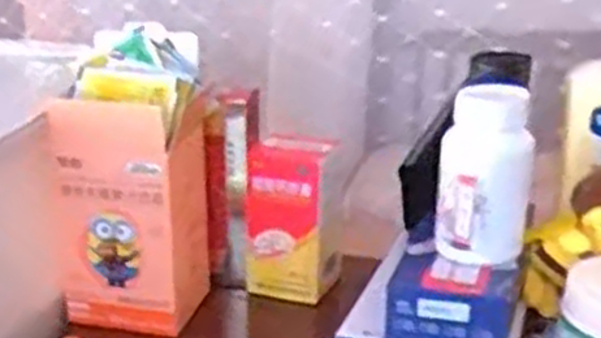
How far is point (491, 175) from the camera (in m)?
0.551
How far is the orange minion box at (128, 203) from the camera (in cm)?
66.9
